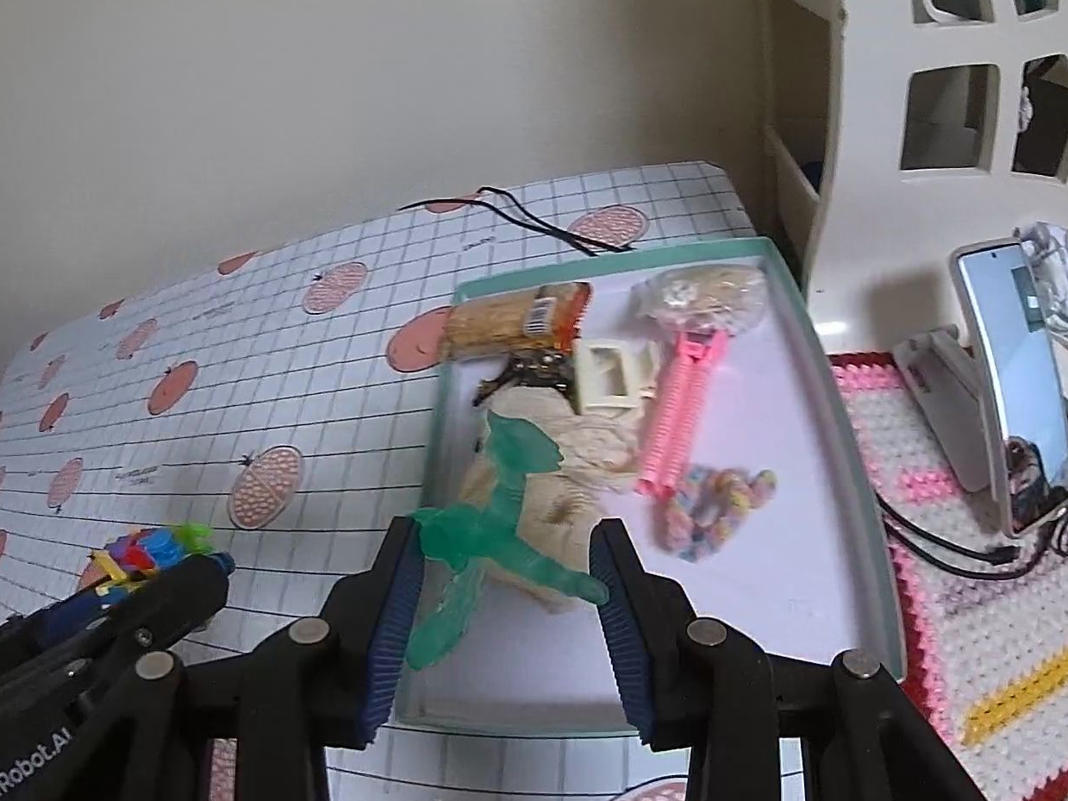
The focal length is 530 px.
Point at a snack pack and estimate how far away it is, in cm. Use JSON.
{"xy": [516, 319], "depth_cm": 30.2}
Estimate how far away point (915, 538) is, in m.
0.216
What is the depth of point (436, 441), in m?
0.341
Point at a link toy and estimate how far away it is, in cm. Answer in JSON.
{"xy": [145, 552], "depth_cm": 13.3}
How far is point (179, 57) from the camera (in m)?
0.454
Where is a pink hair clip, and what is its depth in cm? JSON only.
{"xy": [681, 412], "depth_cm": 27.5}
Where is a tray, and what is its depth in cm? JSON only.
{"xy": [765, 560], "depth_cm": 23.2}
